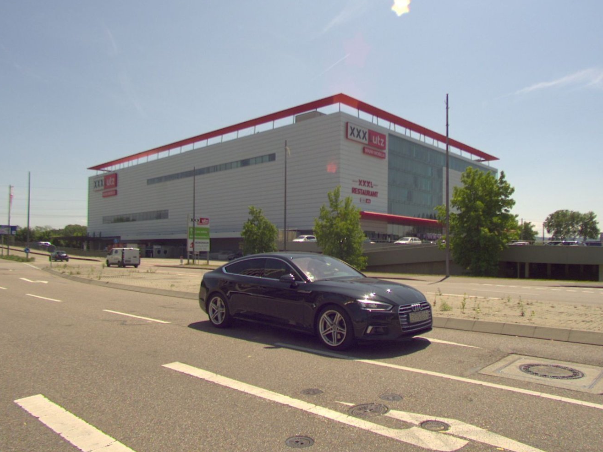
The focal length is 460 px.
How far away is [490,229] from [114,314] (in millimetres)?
28494

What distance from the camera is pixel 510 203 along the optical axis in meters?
31.3

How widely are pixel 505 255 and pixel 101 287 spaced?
28.2 meters

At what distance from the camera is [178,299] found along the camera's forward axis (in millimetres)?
13919

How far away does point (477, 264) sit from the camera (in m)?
32.0

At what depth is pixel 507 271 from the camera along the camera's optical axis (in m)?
40.6

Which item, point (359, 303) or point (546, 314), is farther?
point (546, 314)

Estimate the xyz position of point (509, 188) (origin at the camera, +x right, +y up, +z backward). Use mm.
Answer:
(14503, 2546, -31554)

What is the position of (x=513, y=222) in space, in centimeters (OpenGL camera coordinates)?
(1495, 23, -3181)

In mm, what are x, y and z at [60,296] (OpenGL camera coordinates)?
(-7850, -2262, -15012)

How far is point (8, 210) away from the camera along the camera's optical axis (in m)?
73.7

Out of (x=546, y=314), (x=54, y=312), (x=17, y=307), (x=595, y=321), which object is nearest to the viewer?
(x=595, y=321)

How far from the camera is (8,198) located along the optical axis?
7375cm

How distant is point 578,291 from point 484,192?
14890mm

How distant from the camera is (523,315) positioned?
875 centimetres

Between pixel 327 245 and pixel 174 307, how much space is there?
30.0m

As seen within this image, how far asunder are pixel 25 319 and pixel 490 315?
31.0ft

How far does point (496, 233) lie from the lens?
31608 millimetres

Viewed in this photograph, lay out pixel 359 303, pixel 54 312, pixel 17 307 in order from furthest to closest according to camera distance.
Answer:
pixel 17 307 → pixel 54 312 → pixel 359 303

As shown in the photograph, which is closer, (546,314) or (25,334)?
(25,334)

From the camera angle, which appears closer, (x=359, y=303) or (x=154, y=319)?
(x=359, y=303)

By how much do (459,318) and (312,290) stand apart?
322 centimetres

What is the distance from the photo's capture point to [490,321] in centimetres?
777
